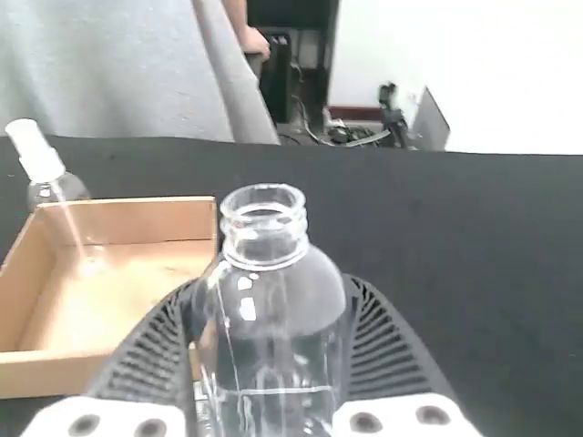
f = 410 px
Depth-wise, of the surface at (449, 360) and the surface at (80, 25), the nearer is the surface at (449, 360).
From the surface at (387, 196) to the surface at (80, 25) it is 44.9 centimetres.
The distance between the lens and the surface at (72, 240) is 34.6 centimetres.
